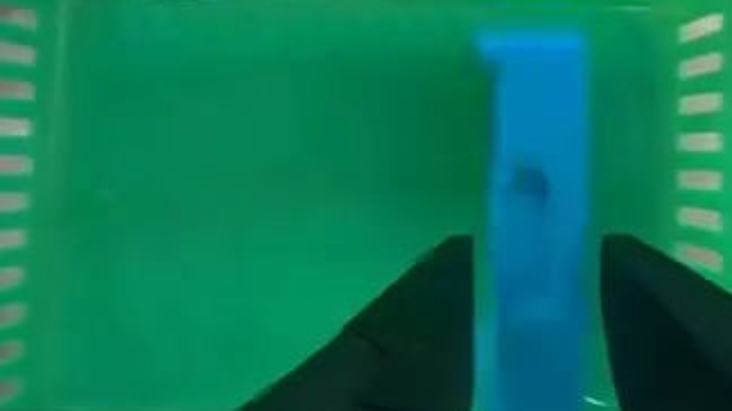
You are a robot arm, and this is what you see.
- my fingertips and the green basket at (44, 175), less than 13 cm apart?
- yes
